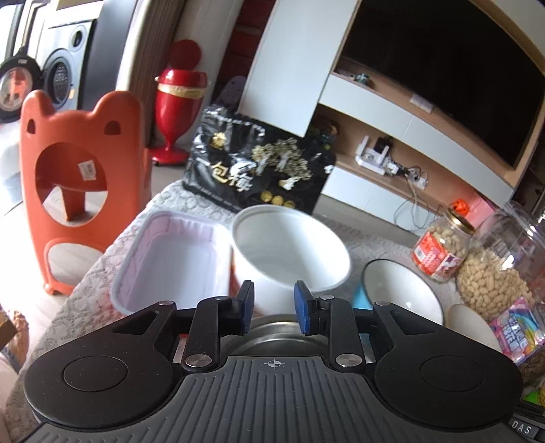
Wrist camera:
Camera-wise, the spot at pixel <281, 302> or the spot at pixel <64, 205>, which is closer?
the spot at pixel <281, 302>
Need depth of the spot at pixel <190, 239> from the camera. Answer in cm.
35.2 cm
If I'm looking through this camera, how far away is the spot at pixel <386, 174> in cm?
176.8 cm
What's the camera's distance to the spot at pixel <65, 180> in cm?
45.8 cm
How far is the spot at pixel <284, 65> from me, looking through this camera in cm?
131.5 cm
Please compute the straight-line distance between the spot at pixel <190, 239> and the spot at pixel <284, 65>. Answer in cm.
138.3 cm
please estimate depth for the spot at pixel <190, 324>
Answer in cm.
8.9 cm
